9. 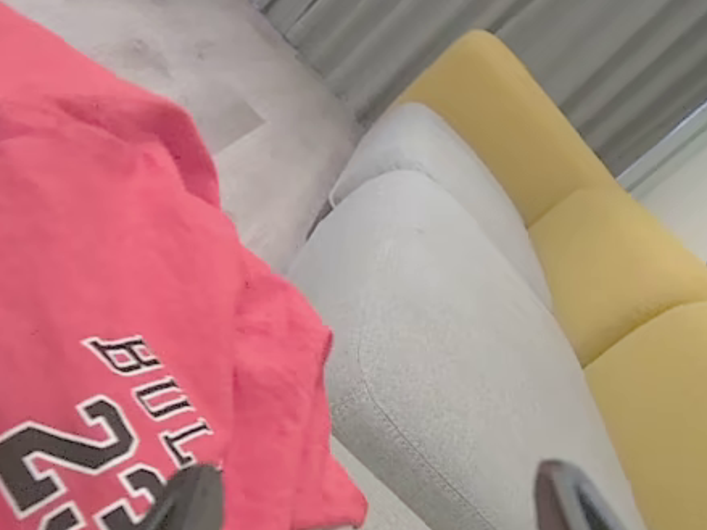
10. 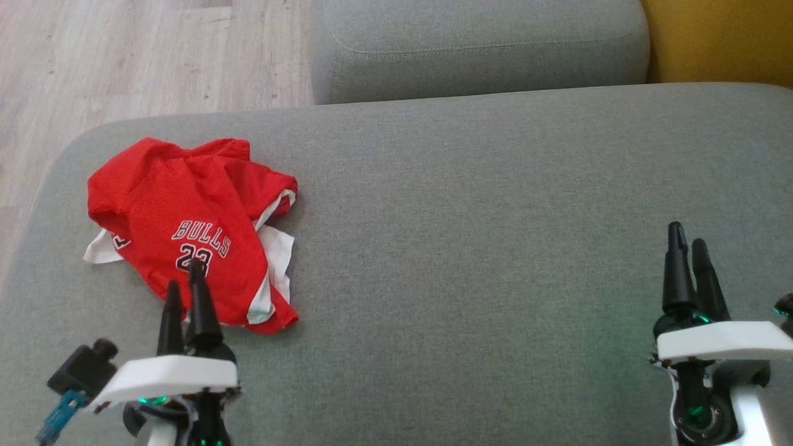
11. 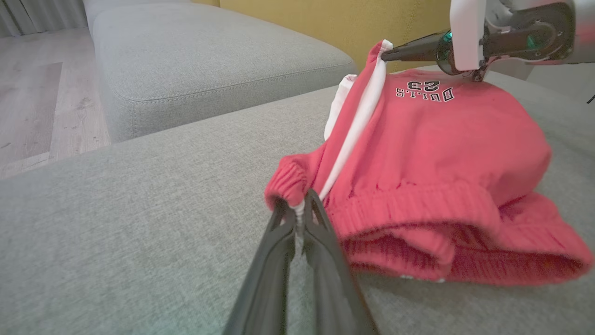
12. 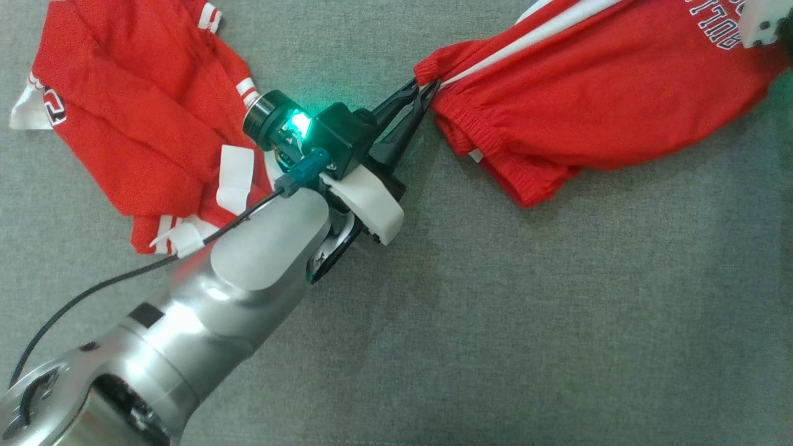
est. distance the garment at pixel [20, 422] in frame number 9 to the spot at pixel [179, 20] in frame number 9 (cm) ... 240.5
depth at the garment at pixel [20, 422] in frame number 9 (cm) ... 16.4
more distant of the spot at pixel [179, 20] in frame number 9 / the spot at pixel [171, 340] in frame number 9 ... spot at pixel [179, 20] in frame number 9
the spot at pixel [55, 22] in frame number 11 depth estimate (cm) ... 215.5
